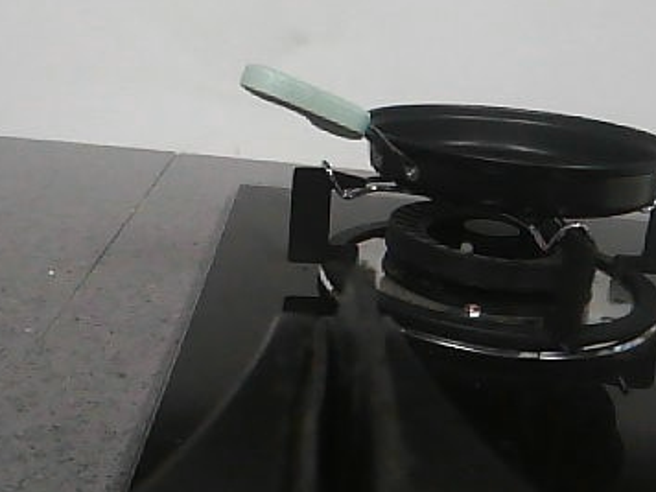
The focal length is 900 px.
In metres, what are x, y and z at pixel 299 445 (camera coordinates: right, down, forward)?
(-0.003, 0.019, 0.088)

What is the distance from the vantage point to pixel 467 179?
39.6 cm

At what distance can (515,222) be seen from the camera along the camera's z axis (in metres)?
0.412

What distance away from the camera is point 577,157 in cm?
50.3

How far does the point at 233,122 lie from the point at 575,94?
0.281 meters

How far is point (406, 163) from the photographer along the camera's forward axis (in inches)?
16.20

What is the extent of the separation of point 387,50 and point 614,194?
1.144ft

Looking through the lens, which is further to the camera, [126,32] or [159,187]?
[126,32]

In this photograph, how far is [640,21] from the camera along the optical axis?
27.83 inches

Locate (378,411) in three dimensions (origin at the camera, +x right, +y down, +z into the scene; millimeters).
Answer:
(5, 17, 94)

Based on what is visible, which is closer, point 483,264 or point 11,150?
point 483,264

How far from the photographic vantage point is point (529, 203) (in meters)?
0.393

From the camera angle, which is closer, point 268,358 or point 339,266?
point 268,358

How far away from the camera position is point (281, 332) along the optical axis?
0.391 ft

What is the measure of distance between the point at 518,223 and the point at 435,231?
51 mm

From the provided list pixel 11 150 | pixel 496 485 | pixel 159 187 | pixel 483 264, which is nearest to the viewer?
pixel 496 485

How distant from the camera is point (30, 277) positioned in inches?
18.25

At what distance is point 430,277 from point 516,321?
1.86 inches

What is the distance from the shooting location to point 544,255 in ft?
1.379

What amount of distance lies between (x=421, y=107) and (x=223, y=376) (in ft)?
0.752

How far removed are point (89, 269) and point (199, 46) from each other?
29.0 centimetres

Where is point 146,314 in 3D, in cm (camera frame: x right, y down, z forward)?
(-8.5, 3.2, 43.2)

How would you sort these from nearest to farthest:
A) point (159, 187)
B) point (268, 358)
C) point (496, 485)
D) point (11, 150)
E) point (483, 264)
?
1. point (496, 485)
2. point (268, 358)
3. point (483, 264)
4. point (159, 187)
5. point (11, 150)
